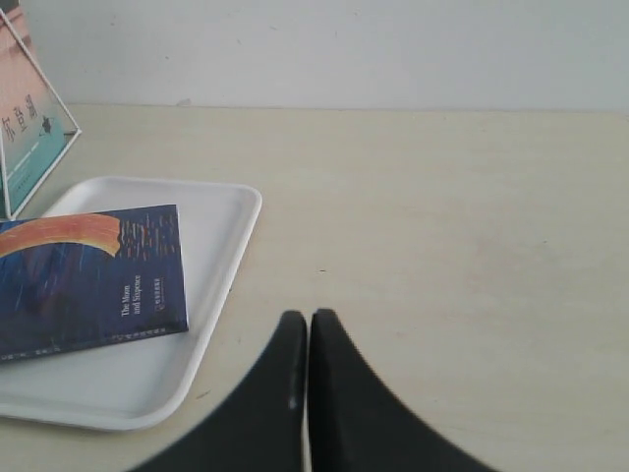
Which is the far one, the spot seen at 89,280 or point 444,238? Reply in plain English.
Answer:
Probably point 444,238.
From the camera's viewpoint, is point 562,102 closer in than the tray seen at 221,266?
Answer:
no
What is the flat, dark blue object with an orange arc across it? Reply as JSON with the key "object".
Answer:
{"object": "book"}
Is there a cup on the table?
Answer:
No, there is no cup on the table.
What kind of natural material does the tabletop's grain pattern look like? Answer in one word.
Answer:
Wood
